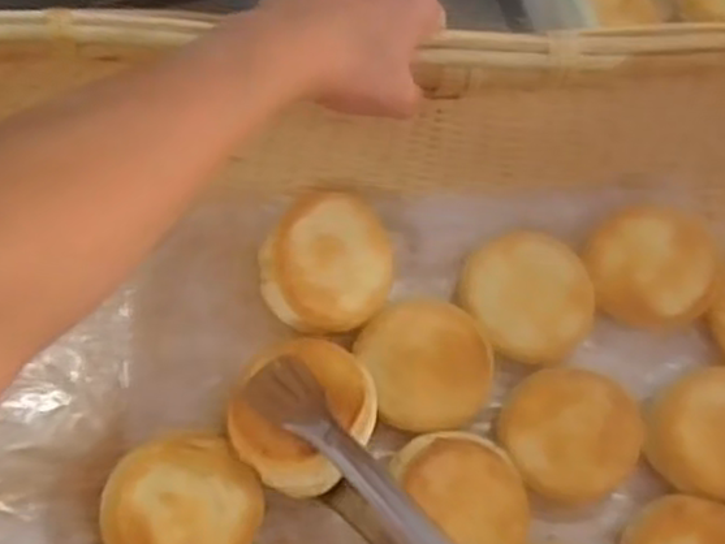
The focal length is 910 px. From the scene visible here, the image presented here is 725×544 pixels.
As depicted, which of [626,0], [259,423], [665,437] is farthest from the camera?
[626,0]

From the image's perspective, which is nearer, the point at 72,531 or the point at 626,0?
the point at 72,531

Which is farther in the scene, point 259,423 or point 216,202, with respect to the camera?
point 216,202

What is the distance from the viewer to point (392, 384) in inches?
25.80

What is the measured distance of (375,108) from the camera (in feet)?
1.740

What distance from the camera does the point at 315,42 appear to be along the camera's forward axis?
19.02 inches

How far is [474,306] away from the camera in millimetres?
689

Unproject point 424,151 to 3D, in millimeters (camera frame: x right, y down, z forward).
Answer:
(46, -89, 672)

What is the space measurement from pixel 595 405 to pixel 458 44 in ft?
0.897

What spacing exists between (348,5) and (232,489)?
321mm

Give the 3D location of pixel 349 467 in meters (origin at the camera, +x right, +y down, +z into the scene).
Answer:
(-0.008, 0.123, 0.570)

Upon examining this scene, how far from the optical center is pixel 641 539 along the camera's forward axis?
645mm

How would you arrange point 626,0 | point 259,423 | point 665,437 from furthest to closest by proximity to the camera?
1. point 626,0
2. point 665,437
3. point 259,423

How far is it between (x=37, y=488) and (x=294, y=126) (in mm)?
295

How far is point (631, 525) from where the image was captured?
0.665 metres

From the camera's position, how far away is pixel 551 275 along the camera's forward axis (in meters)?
0.675

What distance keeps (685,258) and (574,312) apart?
92 mm

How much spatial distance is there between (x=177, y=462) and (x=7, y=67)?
0.890ft

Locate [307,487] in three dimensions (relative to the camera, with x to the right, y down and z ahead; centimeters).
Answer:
(-3.7, 14.4, 60.9)

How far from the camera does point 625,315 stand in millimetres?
691

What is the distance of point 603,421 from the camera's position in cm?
64.9

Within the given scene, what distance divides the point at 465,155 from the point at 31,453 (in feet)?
1.193

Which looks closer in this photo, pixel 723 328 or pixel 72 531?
pixel 72 531
